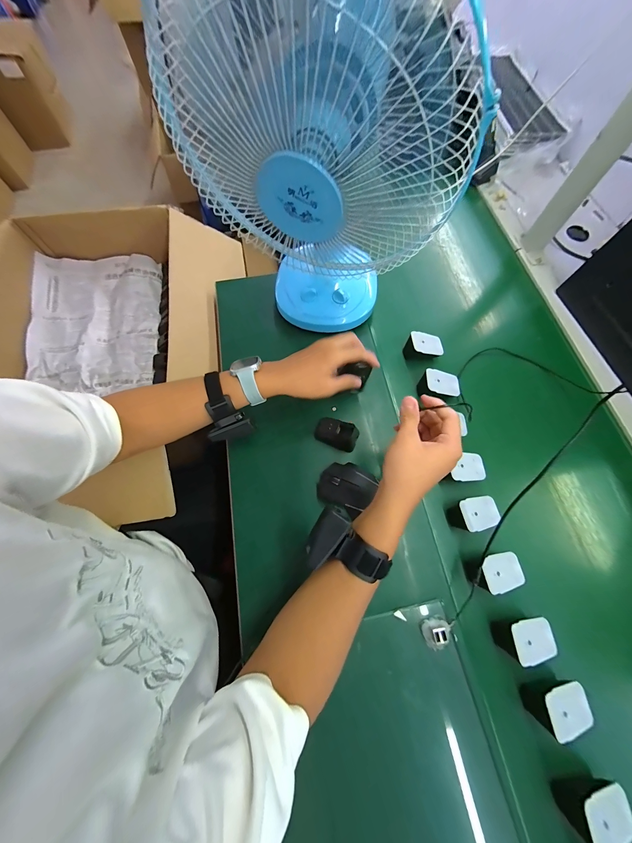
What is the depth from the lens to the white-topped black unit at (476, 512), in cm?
42.6
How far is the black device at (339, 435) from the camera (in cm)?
45.8
